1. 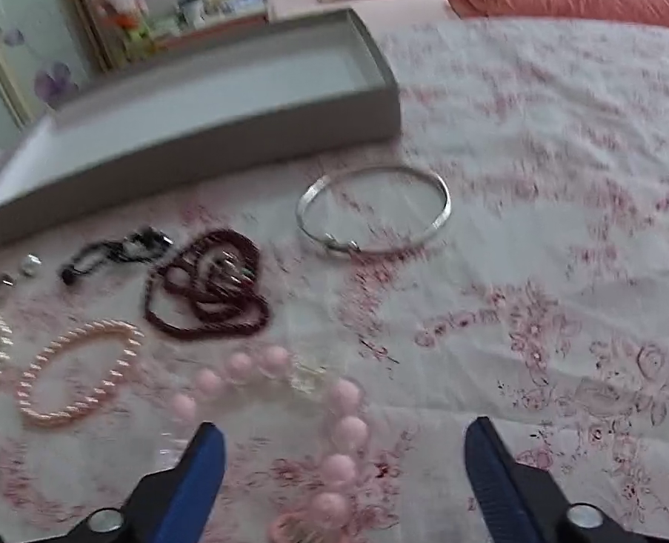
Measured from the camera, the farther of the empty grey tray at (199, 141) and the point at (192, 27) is the point at (192, 27).
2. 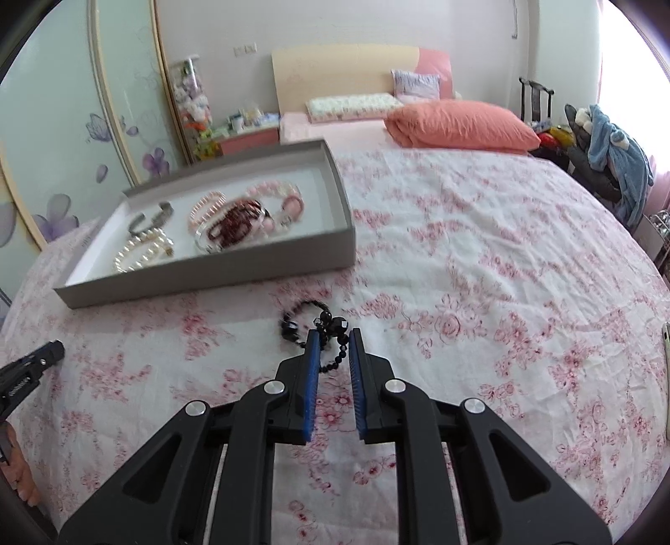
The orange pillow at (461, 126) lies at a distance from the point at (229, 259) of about 1113 millimeters.
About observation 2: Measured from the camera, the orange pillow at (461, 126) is 870 millimeters away.
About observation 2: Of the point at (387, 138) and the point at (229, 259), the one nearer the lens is the point at (229, 259).
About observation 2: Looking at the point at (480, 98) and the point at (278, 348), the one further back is the point at (480, 98).
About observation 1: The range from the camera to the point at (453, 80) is 305 millimeters.
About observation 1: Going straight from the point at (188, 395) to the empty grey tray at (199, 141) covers 143 millimeters.
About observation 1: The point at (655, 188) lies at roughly 197 millimeters from the camera.
